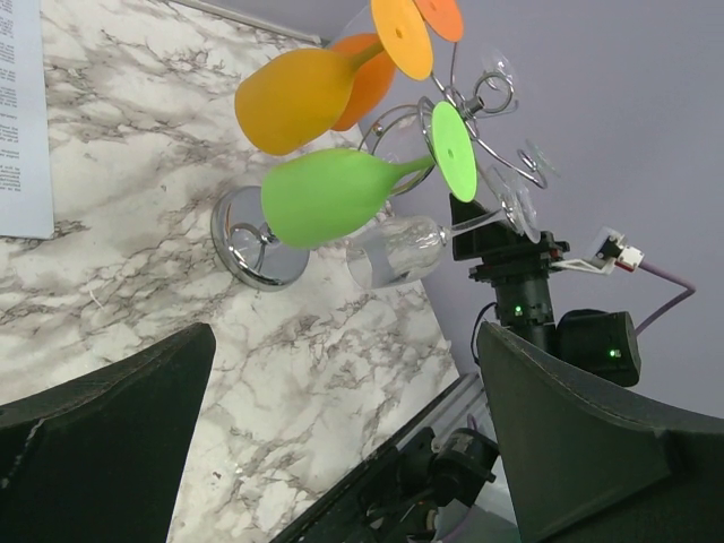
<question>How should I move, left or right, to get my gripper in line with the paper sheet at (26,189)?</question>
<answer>Left</answer>
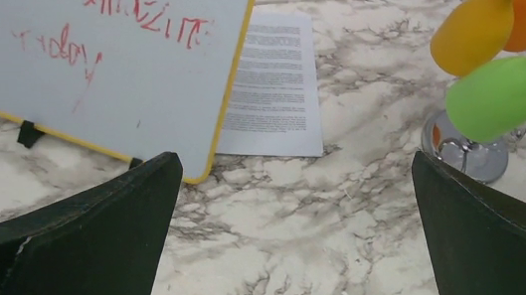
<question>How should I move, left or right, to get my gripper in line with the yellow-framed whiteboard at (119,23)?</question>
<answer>Left</answer>
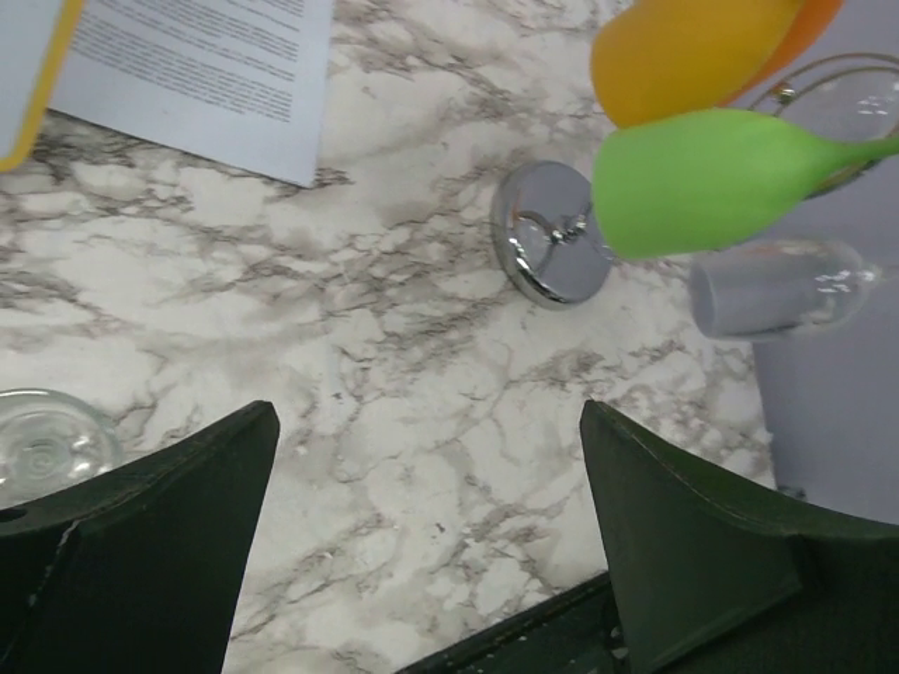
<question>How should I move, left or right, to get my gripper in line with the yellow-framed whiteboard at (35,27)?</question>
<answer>Left</answer>
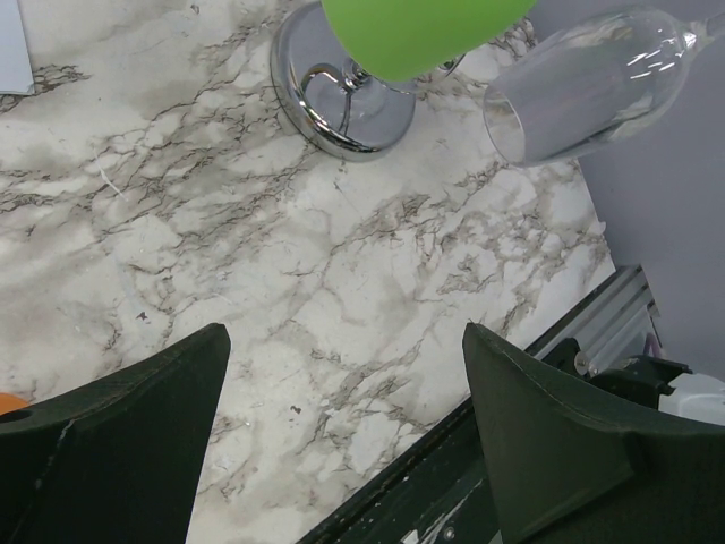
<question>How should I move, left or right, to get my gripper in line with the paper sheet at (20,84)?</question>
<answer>Left</answer>
